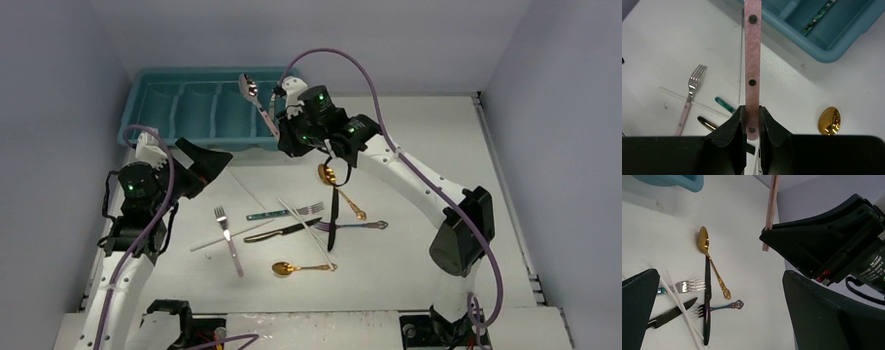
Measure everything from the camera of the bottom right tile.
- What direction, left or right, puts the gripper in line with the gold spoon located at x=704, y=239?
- left
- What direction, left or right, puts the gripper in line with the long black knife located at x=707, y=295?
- left
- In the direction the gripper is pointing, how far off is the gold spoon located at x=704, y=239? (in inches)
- 9.7 inches
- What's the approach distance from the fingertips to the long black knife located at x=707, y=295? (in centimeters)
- 14.8 centimeters
